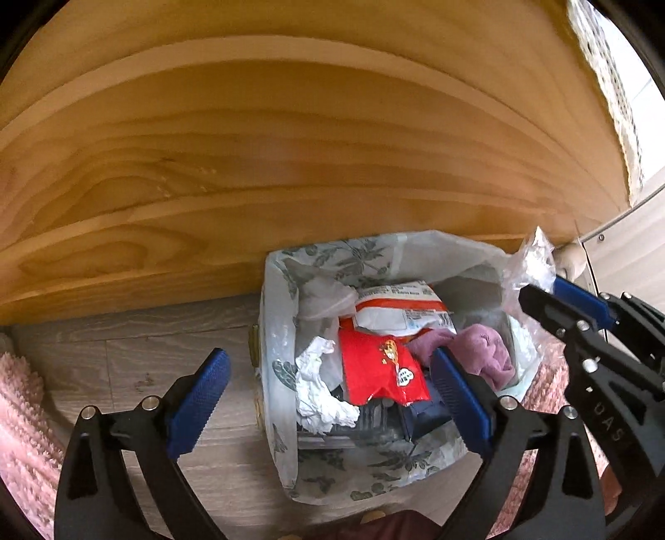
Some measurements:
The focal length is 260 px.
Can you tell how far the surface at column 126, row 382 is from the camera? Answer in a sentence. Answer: From the lens, the surface at column 126, row 382 is about 262 millimetres away.
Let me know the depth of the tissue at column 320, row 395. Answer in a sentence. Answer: In camera coordinates, the tissue at column 320, row 395 has a depth of 178 millimetres.
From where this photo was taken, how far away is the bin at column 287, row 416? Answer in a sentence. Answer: In camera coordinates, the bin at column 287, row 416 has a depth of 152 millimetres.
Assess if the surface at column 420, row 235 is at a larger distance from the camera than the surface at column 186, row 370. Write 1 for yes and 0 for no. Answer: 0
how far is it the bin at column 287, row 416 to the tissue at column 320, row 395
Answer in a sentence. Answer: As the crow flies, the bin at column 287, row 416 to the tissue at column 320, row 395 is 34 millimetres.
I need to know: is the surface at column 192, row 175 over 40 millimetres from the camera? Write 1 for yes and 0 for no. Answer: 1
